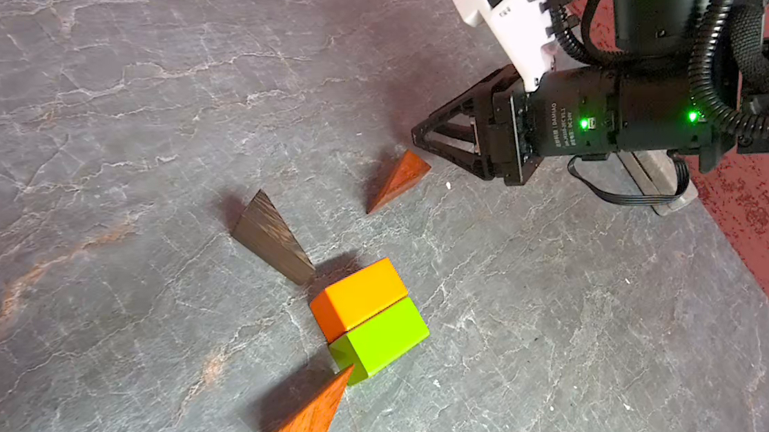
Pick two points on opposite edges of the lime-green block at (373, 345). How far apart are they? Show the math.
Actual size: about 6.5 cm
Endpoints: (339, 366), (421, 316)
Size in pixels = sqrt((421 - 339)^2 + (366 - 316)^2) = 96 px
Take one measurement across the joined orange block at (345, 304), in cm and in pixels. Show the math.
Actual size: about 6.5 cm
Endpoints: (318, 322), (397, 273)
Size in pixels = sqrt((397 - 318)^2 + (322 - 273)^2) = 93 px
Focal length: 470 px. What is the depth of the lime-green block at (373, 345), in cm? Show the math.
Depth = focal length * actual size / size in pixels = 470 * 6.5 / 96 = 31.8 cm
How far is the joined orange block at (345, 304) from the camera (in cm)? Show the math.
Depth = focal length * actual size / size in pixels = 470 * 6.5 / 93 = 32.8 cm
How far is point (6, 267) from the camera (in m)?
0.257
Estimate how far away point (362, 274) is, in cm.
32.0
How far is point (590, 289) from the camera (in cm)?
47.1
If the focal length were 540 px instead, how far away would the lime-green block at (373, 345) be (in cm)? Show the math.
Depth = focal length * actual size / size in pixels = 540 * 6.5 / 96 = 36.6 cm
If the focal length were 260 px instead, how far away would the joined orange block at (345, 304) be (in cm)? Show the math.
Depth = focal length * actual size / size in pixels = 260 * 6.5 / 93 = 18.2 cm
